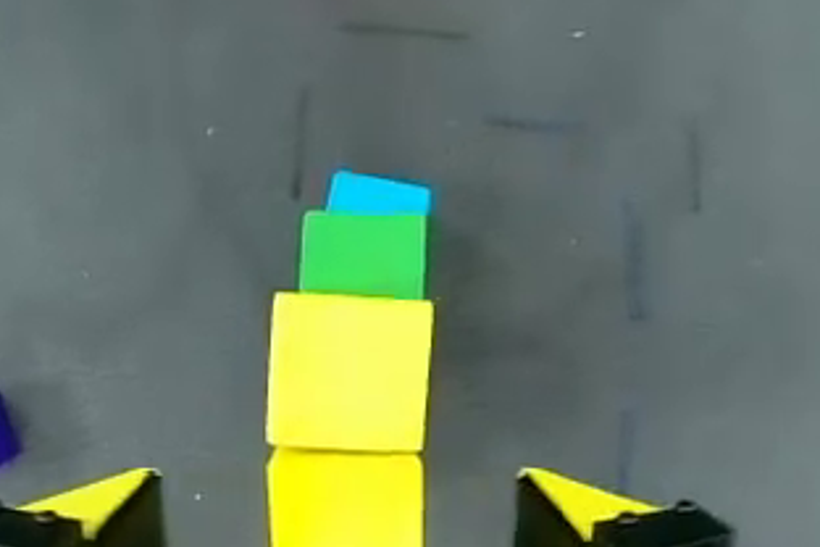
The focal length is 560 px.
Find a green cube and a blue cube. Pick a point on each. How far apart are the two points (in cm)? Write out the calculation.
Green cube: pixel (366, 256), depth ≈ 13.4 cm
Blue cube: pixel (382, 195), depth ≈ 16.3 cm
Offset across the image ≈ 2.0 cm
Depth offset = 16.3 - 13.4 = 2.9 cm
Distance = √(offset across the image² + depth offset²) = √(2.0² + 2.9²) = 3.5 cm
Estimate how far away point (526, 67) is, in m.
0.198
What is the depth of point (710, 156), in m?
0.198
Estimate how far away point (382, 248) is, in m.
0.134
